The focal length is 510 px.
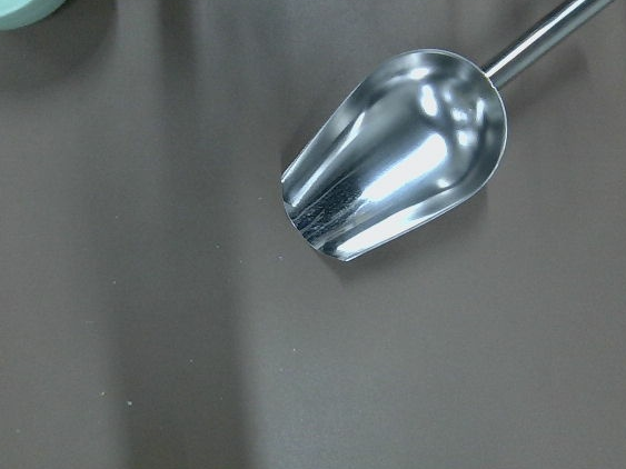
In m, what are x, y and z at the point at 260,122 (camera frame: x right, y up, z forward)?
(-0.036, 0.076, 0.352)

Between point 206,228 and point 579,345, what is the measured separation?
266mm

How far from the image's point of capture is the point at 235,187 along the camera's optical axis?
0.350 m

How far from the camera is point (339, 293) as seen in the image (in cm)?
35.0

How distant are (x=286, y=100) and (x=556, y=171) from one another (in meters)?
0.190

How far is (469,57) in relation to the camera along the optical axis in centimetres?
35.4

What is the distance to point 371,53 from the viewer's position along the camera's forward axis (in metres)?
0.353

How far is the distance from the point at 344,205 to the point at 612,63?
209 mm

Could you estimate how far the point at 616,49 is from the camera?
0.355 metres

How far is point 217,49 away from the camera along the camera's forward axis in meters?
0.352

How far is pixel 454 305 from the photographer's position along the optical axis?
0.350 meters

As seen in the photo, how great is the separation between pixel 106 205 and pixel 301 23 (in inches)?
7.18

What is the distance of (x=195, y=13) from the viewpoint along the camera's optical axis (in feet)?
1.157

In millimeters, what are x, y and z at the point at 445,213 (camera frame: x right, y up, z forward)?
(90, 14, 351)

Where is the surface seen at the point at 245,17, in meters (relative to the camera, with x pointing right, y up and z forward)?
(-0.047, 0.149, 0.353)

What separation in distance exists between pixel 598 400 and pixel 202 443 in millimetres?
270

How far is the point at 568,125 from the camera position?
0.354 m

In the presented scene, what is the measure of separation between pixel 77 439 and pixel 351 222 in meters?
0.237
